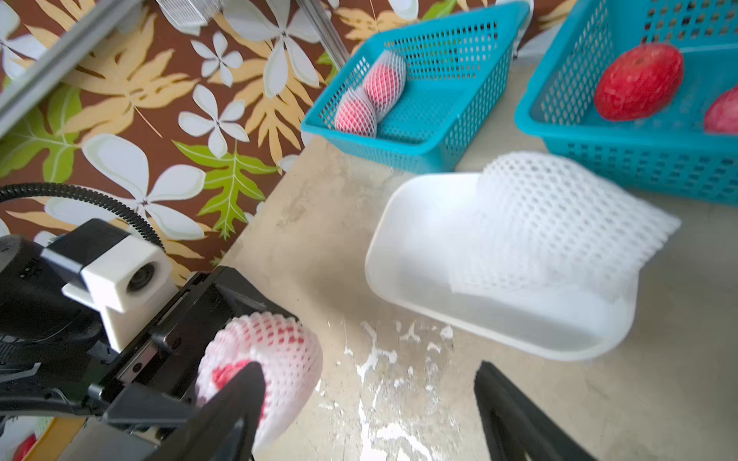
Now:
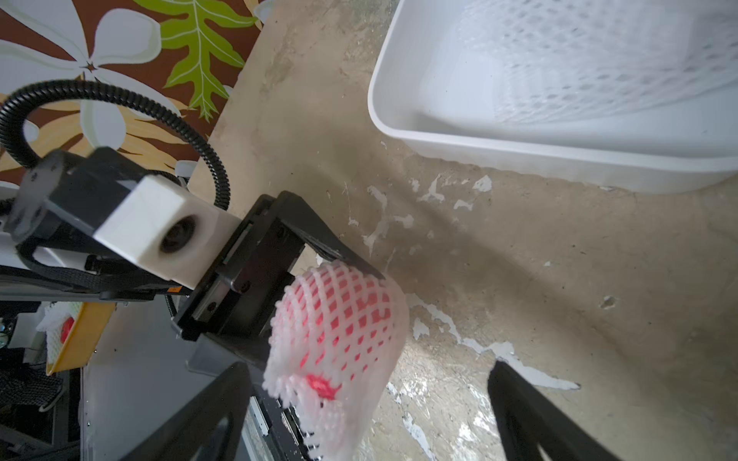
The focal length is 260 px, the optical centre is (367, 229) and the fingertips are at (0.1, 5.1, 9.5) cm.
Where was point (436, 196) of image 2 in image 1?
[414, 337]
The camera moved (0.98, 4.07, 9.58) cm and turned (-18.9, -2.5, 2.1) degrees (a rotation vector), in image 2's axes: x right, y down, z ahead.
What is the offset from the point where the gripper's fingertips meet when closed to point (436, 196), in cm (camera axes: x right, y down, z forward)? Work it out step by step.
Match in image 1: (414, 337)
Lens distortion: small, but non-square pixels can throw off triangulation
Depth ≈ 24.2 cm
Right of the camera ≈ 6.5 cm
Down from the camera ≈ -2.9 cm
Offset = (right, down, depth) − fingertips = (6.5, -2.9, 24.2) − (0.1, 5.1, 9.5) = (6.4, -8.0, 14.7) cm
Between the fingers? no
